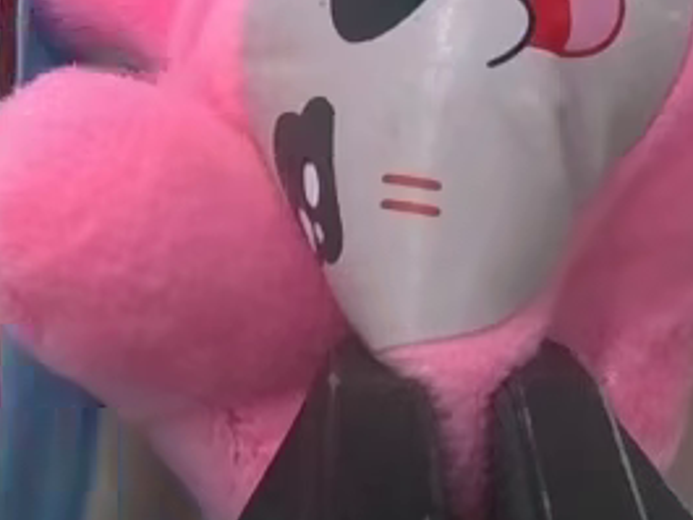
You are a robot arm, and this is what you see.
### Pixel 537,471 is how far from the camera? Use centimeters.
7.0 cm

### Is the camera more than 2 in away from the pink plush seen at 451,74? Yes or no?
Yes

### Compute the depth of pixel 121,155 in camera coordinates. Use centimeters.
9.1 cm

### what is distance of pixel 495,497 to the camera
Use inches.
2.9 in

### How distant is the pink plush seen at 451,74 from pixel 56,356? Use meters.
0.043 m

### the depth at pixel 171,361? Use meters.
0.092 m

